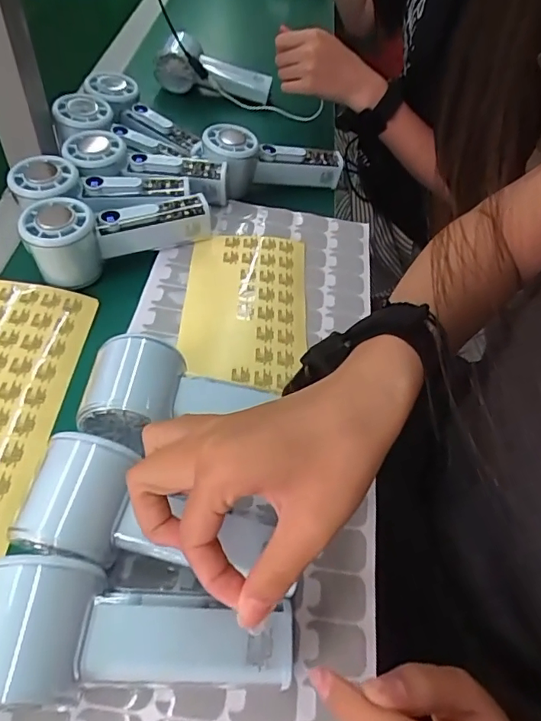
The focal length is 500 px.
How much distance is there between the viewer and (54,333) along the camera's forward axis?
0.393m

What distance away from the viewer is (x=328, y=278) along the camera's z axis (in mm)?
458

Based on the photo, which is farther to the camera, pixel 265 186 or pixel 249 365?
pixel 265 186

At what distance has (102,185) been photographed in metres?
0.440

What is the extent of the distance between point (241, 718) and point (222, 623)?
0.168 feet

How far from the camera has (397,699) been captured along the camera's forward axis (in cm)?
21.0

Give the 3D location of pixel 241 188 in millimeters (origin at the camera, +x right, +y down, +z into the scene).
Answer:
(-31, -182, 516)

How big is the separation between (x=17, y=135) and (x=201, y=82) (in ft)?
0.793

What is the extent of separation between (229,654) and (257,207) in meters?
0.396

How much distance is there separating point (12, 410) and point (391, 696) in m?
0.288

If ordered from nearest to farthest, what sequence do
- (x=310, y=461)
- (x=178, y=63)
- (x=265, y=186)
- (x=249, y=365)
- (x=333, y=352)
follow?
(x=310, y=461) < (x=333, y=352) < (x=249, y=365) < (x=265, y=186) < (x=178, y=63)

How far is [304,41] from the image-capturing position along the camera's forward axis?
0.567m

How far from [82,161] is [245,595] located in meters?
0.392

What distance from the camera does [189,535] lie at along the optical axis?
22.8cm

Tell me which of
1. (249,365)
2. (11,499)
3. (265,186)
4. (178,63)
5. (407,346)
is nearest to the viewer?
(407,346)

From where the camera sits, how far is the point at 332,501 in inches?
8.50

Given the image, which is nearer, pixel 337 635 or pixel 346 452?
pixel 346 452

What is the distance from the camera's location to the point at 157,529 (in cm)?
24.6

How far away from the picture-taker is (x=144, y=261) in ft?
1.478

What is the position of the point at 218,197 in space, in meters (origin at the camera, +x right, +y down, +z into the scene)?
(-0.052, -0.163, 0.489)

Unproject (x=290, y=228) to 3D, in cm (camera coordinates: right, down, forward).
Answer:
(2.0, -13.5, 50.0)

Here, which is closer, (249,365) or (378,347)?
(378,347)

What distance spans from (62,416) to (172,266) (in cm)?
16.1
